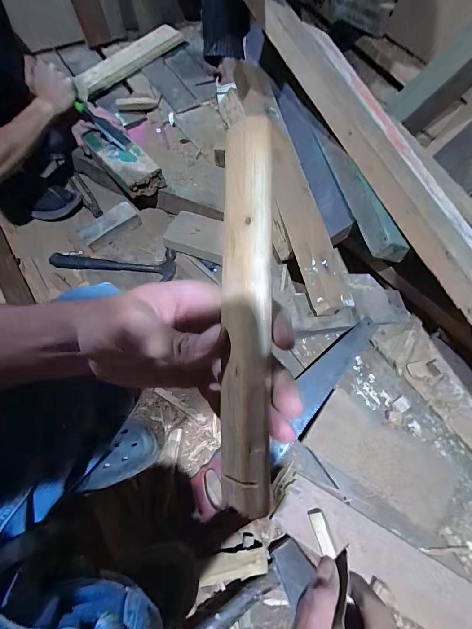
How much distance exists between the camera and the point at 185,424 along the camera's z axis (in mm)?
696

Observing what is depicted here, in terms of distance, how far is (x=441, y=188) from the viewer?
2.545ft

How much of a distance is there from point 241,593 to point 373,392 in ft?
1.559

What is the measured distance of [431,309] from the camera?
70.8 cm

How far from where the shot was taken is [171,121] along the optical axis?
1159 millimetres

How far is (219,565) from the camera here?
22.13 inches

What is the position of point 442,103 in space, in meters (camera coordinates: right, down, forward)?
(0.583, -0.588, 0.887)

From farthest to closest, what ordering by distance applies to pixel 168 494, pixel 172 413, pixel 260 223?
pixel 172 413
pixel 168 494
pixel 260 223

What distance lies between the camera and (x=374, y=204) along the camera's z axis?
2.250 feet

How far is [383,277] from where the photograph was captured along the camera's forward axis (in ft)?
2.661

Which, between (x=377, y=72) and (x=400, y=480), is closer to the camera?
(x=400, y=480)

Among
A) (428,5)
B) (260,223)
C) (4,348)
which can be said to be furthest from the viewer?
(428,5)

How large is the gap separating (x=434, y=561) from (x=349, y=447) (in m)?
0.248

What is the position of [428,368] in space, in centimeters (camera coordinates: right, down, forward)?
(46.0, 13.3, 71.9)

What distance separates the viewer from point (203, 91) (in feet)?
4.214

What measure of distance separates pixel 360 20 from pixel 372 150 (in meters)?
0.717

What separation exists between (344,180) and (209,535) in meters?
0.823

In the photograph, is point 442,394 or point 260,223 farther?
point 442,394

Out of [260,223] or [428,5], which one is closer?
[260,223]

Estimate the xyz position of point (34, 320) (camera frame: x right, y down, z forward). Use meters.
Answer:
(-0.145, 0.006, 0.230)

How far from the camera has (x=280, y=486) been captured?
0.631 metres

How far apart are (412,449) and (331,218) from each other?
535mm

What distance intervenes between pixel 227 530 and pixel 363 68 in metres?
1.458
